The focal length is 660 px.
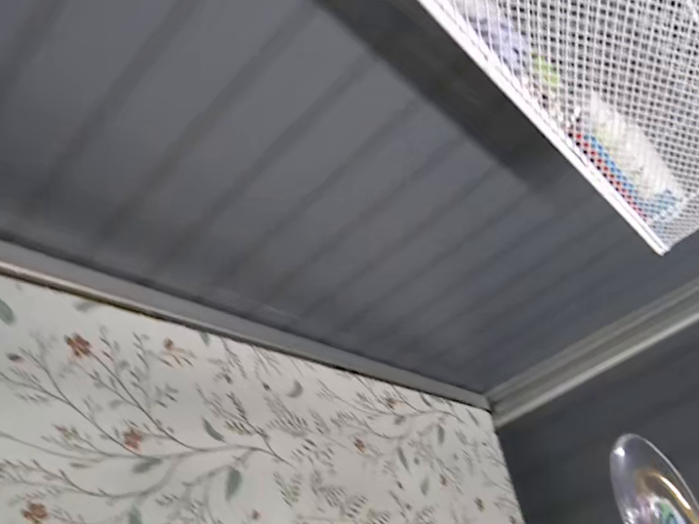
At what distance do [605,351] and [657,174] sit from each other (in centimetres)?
51.3

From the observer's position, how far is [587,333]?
0.901 meters

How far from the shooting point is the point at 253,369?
2.034 feet

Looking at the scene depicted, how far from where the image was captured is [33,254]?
1.692ft

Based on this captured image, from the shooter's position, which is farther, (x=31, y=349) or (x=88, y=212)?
(x=88, y=212)

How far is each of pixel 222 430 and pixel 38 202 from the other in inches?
8.48

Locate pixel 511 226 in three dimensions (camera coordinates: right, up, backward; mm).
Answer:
(163, 29, -657)

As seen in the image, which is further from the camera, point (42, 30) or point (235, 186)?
point (235, 186)

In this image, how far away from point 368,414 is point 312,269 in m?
0.173

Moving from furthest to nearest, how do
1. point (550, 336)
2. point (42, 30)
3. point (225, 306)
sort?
point (550, 336) > point (225, 306) > point (42, 30)

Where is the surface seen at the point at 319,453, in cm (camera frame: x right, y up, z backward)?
(-2.8, -17.7, -62.4)

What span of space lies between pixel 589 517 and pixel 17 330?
0.741 metres

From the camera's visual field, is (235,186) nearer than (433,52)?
No

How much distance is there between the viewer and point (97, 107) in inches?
18.04

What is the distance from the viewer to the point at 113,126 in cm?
47.1

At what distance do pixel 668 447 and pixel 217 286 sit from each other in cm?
60.7

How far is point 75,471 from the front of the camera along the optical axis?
44.2 centimetres

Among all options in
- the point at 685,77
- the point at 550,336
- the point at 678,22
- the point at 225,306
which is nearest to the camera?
the point at 678,22

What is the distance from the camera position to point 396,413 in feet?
2.471

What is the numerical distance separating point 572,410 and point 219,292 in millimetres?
559

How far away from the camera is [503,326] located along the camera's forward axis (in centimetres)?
82.5

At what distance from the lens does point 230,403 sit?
577mm

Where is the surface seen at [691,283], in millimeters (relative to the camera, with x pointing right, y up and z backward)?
(448, -29, -835)
